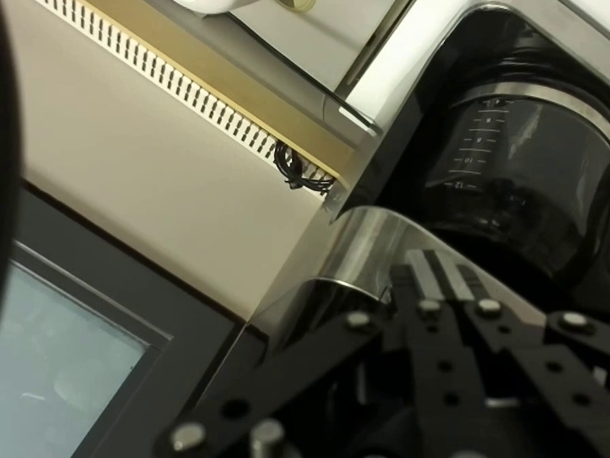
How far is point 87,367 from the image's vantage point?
0.580 metres

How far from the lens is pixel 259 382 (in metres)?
0.099

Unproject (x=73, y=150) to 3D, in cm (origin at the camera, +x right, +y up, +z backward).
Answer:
(-26.8, 9.1, -60.3)

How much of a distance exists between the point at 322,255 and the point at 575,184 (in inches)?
6.80

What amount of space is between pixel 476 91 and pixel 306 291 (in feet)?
0.726

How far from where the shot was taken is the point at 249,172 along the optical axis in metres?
0.669

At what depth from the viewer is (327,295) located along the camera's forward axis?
8.94 inches

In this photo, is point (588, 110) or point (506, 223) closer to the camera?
point (506, 223)

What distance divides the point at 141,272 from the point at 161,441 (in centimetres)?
52.4

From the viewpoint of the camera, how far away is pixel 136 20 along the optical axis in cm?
59.8

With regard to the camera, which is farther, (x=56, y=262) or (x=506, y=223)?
(x=56, y=262)

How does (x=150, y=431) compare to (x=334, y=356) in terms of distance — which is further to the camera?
(x=150, y=431)

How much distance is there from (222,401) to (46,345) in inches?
22.22

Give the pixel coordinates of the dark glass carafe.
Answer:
(515, 156)

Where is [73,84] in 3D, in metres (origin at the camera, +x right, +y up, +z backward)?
(-0.279, 0.175, -0.628)

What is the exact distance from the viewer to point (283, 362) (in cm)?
10.5

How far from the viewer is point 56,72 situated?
2.053 feet

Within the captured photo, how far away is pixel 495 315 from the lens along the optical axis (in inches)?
4.84
